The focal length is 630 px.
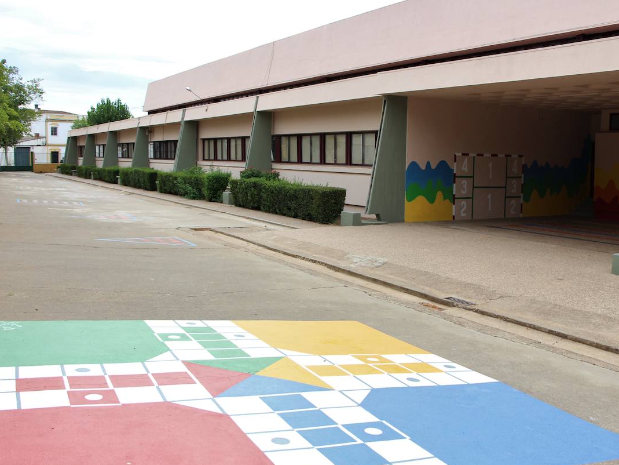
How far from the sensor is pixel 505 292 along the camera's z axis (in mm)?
10233

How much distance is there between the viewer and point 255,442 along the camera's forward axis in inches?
180

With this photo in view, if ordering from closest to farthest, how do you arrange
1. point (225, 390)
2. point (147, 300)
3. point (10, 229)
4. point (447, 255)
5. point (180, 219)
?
point (225, 390), point (147, 300), point (447, 255), point (10, 229), point (180, 219)

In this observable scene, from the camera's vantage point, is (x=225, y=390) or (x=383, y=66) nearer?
(x=225, y=390)

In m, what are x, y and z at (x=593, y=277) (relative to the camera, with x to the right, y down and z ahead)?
(5.01, 0.79, 11.12)

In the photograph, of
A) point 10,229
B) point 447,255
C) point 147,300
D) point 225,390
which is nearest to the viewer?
point 225,390

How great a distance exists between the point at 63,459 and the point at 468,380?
3.91 m

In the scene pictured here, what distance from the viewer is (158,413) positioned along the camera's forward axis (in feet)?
16.4

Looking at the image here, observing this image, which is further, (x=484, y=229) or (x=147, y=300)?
(x=484, y=229)

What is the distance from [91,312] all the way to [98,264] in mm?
3818

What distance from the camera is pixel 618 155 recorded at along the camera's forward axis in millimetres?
22069

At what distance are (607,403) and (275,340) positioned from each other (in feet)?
11.6

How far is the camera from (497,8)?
18761mm

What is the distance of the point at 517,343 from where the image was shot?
7950 millimetres

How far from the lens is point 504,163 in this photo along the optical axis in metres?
21.5

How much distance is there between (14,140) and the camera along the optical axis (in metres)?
73.2

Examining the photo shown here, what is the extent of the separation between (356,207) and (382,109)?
4079 mm

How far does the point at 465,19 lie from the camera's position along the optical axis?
19837 millimetres

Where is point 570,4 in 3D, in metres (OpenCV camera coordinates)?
(6.87, -5.99, 16.62)

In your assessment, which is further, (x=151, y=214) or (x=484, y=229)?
(x=151, y=214)

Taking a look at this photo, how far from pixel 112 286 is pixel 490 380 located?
6028mm

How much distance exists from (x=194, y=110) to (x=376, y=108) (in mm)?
17327

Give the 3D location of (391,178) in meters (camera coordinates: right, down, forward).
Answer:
(2.47, -1.62, 19.01)
